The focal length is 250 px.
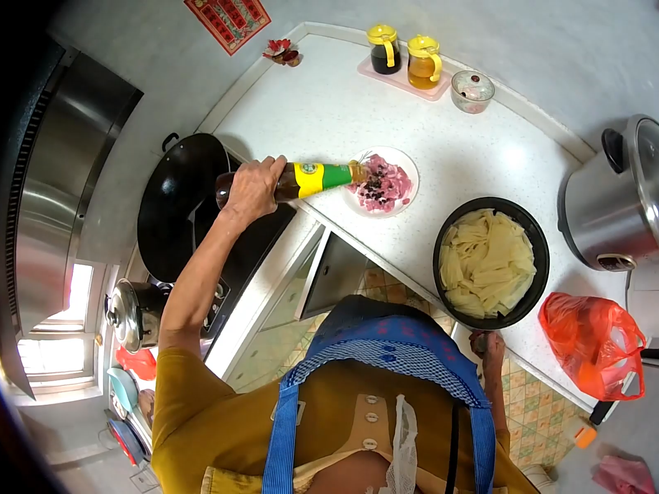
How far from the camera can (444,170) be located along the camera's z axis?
524mm

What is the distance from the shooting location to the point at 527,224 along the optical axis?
0.366 metres

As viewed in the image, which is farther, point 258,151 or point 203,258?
point 258,151

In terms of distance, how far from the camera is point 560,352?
321 mm

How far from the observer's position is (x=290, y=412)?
0.635ft

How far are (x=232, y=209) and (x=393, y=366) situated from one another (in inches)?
11.76

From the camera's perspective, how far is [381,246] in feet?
1.796

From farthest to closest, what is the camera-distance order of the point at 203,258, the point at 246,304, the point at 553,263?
1. the point at 246,304
2. the point at 553,263
3. the point at 203,258

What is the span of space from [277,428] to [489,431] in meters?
0.193

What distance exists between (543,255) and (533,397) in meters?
1.298

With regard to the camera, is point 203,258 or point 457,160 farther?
point 457,160

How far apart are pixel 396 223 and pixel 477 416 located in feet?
1.409

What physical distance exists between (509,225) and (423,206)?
19.6cm

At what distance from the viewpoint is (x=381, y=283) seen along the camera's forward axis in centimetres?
131.6

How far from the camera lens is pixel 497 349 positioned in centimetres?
37.4

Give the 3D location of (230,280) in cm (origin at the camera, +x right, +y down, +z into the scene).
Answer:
(-30.2, 10.0, 71.8)

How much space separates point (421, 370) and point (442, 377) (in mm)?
26

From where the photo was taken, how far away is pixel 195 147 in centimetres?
64.4

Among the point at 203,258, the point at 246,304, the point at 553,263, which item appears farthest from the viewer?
the point at 246,304

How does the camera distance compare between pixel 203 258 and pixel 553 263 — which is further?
pixel 553 263

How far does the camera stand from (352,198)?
0.567m

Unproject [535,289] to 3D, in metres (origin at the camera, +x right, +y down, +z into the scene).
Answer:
(0.374, 0.081, 0.346)

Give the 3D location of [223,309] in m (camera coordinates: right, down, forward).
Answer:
(-0.330, 0.187, 0.712)
